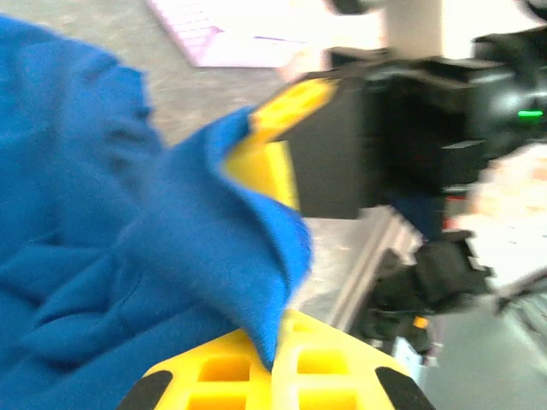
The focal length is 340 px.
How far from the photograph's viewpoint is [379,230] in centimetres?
58.0

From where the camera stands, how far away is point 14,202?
0.261 metres

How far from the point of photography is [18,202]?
0.262 metres

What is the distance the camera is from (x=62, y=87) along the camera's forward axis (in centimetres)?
30.4

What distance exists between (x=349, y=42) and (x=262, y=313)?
0.697 meters

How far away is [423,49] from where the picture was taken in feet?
0.449

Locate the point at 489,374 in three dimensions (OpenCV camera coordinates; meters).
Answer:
(0.365, 0.280, 0.553)

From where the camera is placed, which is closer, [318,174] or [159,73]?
[318,174]

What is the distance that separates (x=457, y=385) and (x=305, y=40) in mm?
630

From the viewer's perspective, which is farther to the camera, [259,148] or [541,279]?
[541,279]

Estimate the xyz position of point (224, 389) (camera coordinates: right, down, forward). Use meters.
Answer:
(-0.008, 0.033, 0.060)

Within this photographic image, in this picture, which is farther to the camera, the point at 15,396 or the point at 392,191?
the point at 15,396

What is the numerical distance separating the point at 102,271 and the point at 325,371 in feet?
0.747

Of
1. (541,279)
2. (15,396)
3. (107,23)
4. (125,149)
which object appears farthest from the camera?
(541,279)

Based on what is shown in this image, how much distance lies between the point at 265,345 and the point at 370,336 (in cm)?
39.3

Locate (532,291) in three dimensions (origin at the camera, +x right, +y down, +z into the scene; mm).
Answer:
(480, 157, 609)

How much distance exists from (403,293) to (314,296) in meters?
0.120

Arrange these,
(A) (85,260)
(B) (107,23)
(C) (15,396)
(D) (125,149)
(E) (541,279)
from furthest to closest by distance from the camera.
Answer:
(E) (541,279)
(B) (107,23)
(D) (125,149)
(A) (85,260)
(C) (15,396)

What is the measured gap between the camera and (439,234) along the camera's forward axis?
0.137 m

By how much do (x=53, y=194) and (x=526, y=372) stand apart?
2.675 feet

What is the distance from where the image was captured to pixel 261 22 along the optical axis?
684 millimetres

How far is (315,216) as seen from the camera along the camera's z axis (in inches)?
5.80

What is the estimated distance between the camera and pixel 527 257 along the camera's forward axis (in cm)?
34.9
